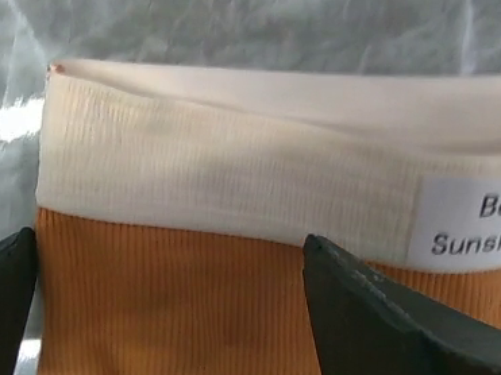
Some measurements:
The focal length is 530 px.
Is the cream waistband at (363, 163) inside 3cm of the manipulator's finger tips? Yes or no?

No

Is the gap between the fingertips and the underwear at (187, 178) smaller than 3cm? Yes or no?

Yes

